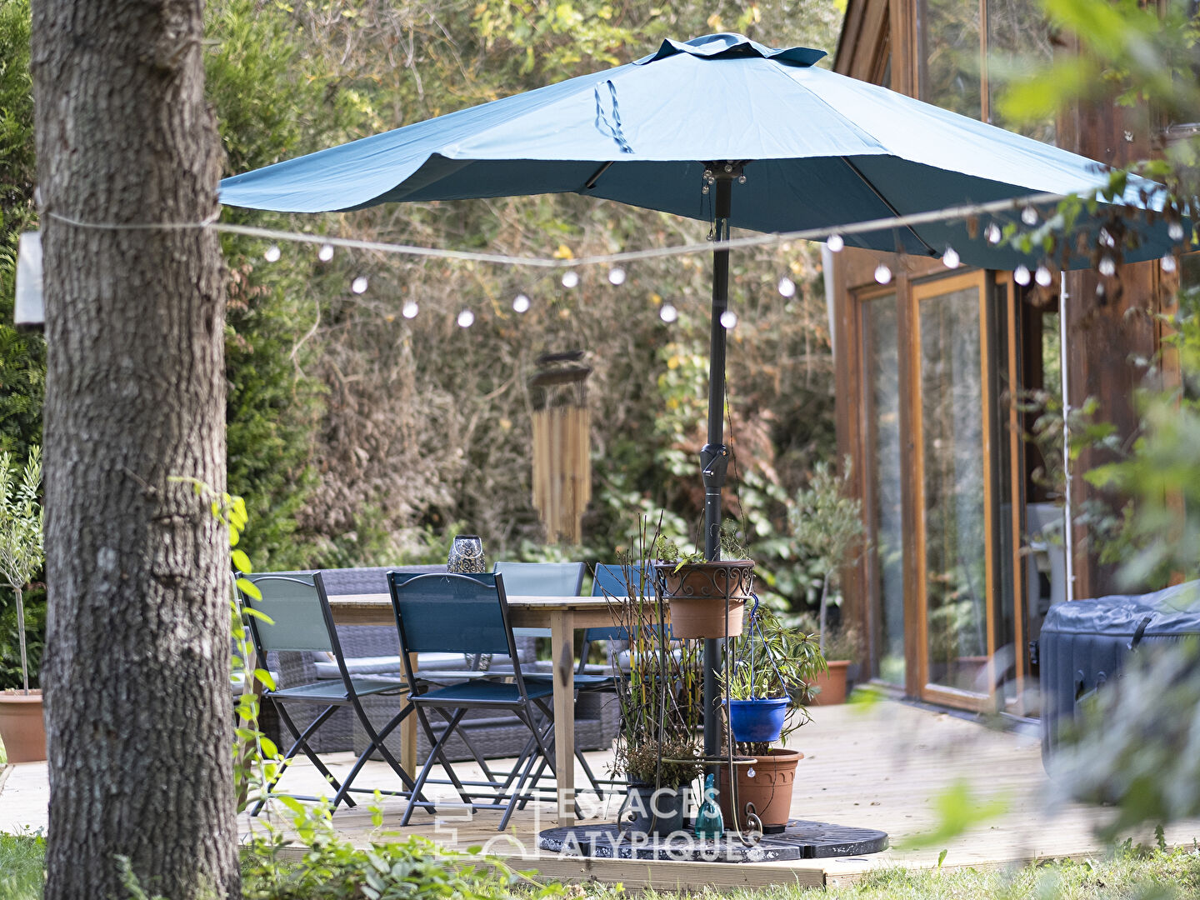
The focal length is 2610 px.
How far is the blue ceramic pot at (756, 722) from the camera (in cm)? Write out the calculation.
Endpoints: (730, 717), (785, 717)
Actual size ≈ 16.2 cm
Size in pixels = 785 − 730 = 55 px
Depth = focal length × actual size / size in pixels = 2610 × 16.2 / 55 = 768.8 cm
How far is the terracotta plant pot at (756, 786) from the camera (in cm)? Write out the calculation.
Endpoints: (773, 748), (772, 832)
Actual size ≈ 24.6 cm
Size in pixels = √((773 − 772)² + (832 − 748)²) = 84 px
Depth = focal length × actual size / size in pixels = 2610 × 24.6 / 84 = 764.4 cm
